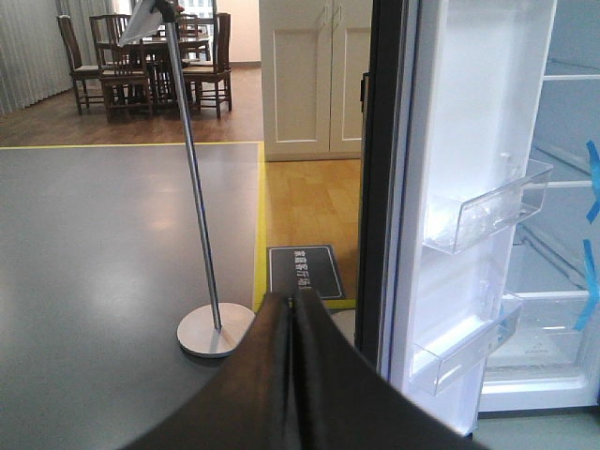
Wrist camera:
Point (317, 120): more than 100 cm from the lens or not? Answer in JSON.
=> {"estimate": true}
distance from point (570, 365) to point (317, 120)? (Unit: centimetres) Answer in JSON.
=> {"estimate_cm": 244}
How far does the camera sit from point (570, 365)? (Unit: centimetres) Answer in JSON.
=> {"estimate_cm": 123}
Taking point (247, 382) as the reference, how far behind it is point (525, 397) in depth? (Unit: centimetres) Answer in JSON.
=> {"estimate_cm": 113}
